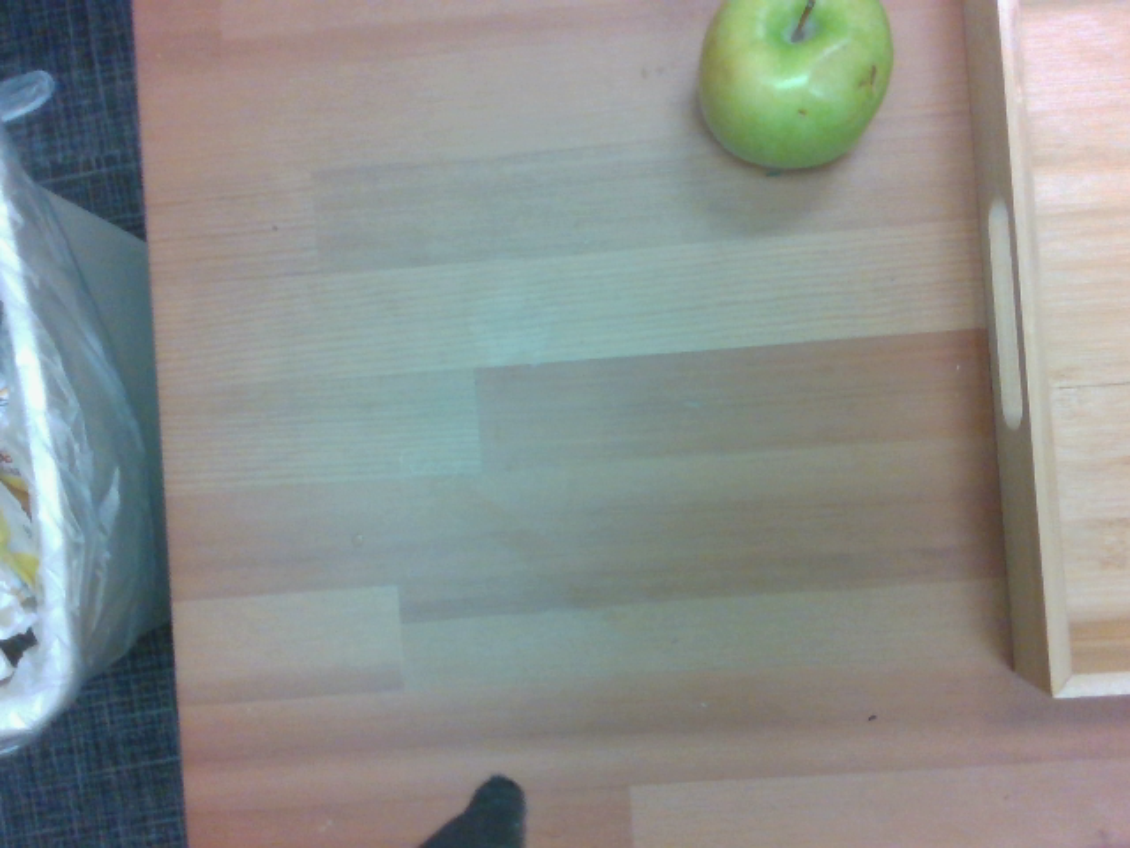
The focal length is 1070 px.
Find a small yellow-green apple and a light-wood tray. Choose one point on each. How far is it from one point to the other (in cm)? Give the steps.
Small yellow-green apple: pixel (795, 80), depth ≈ 33.0 cm
Light-wood tray: pixel (1042, 354), depth ≈ 32.9 cm
Gap across the image ≈ 11.3 cm
Depth gap = 33.0 − 32.9 = 0.1 cm
Straight-line distance = √(gap across the image² + depth gap²) = √(11.3² + 0.1²) = 11.3 cm
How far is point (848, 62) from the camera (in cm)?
33.0
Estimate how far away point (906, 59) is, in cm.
37.4
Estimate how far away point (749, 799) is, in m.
0.364
